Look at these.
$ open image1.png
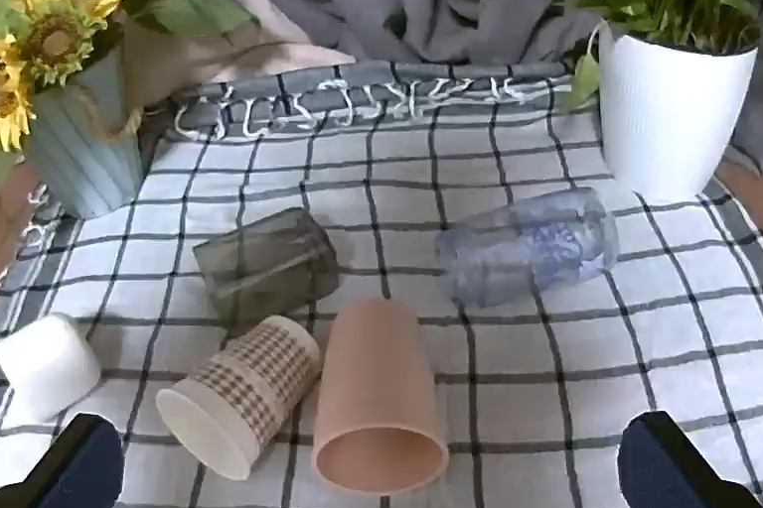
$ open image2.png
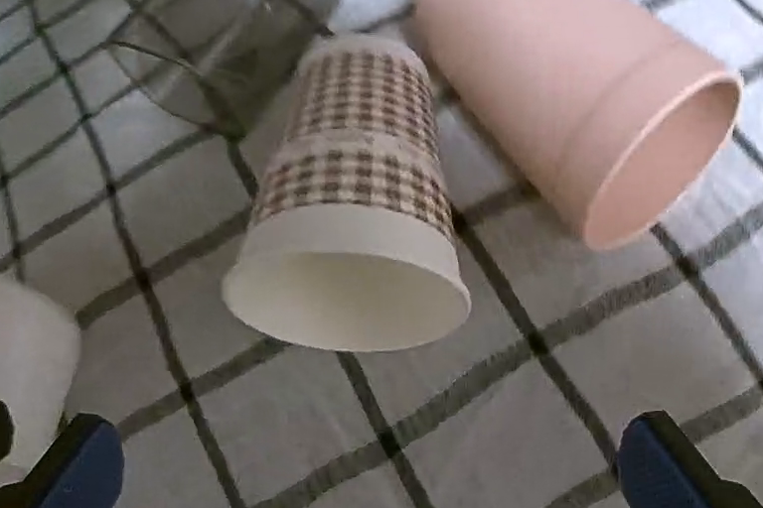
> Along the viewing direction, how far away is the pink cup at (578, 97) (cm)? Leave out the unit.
16.0
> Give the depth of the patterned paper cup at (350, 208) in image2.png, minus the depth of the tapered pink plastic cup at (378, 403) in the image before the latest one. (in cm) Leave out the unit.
-15.4
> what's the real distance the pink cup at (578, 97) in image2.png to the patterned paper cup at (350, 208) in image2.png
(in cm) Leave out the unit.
7.0
